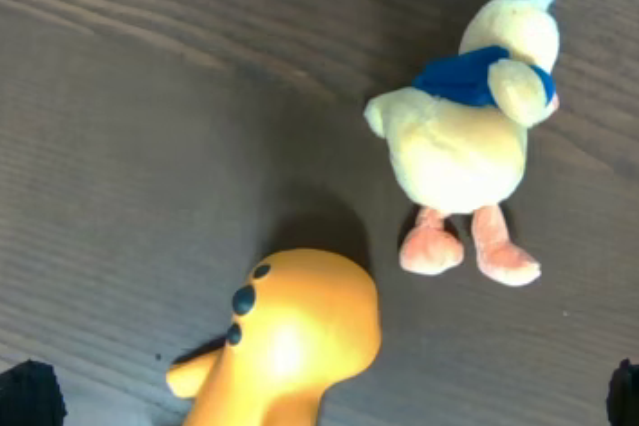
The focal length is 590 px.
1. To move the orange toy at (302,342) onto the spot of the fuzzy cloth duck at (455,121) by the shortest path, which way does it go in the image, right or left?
Right.
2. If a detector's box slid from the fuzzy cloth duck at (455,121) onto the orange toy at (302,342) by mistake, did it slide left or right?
Left.
